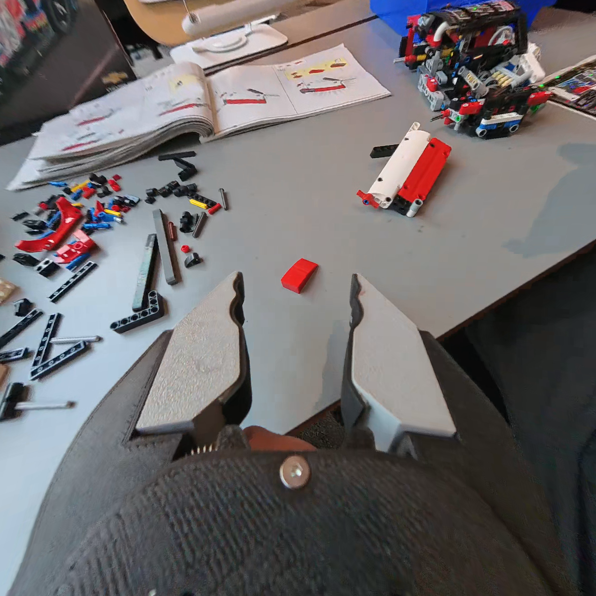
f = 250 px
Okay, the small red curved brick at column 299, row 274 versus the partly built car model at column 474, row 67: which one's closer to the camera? The small red curved brick
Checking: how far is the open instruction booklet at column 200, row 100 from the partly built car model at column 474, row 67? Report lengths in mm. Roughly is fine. 337 mm
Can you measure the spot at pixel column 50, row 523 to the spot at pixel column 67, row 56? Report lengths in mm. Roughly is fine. 644 mm
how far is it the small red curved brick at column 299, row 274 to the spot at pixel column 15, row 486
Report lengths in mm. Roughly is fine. 225 mm
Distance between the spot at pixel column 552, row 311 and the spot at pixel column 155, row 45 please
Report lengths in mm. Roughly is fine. 893 mm
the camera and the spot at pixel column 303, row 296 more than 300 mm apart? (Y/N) N
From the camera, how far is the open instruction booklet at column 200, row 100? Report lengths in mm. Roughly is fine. 340 mm
